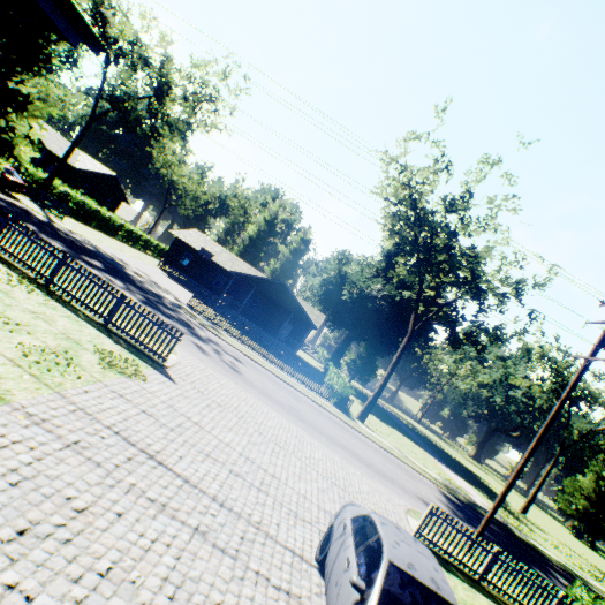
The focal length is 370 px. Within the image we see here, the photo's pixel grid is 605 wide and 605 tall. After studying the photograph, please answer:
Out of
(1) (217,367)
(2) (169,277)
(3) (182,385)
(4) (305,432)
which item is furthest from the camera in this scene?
(2) (169,277)

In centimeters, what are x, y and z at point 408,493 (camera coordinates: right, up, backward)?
(498, -901, -1690)

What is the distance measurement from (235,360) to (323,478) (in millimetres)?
10731

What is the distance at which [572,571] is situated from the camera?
24529mm

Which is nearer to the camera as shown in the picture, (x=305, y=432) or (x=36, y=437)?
(x=36, y=437)

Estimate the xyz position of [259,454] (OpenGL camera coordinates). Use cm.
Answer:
(-123, -443, -1055)

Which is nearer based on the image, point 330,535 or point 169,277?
point 330,535

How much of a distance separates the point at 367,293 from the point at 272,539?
44.0 metres

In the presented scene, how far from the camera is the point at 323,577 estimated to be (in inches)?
270

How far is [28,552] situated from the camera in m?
4.03

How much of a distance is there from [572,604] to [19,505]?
52.6ft

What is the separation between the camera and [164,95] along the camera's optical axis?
33.0m

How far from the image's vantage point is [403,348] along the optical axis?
98.6ft

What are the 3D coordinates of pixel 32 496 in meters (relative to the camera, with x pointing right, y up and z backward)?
(-3.49, -2.52, -4.74)

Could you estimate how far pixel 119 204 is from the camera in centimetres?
5317

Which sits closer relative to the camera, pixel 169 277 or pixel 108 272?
pixel 108 272

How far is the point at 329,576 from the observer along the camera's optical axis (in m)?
6.22

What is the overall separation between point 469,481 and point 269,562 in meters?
39.7

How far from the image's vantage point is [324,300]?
57.5m

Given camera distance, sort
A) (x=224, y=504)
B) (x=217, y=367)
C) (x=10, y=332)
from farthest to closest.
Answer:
(x=217, y=367)
(x=10, y=332)
(x=224, y=504)

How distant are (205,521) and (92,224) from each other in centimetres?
4398

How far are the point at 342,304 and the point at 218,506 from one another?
50.2 metres

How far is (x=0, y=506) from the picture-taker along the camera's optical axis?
171 inches
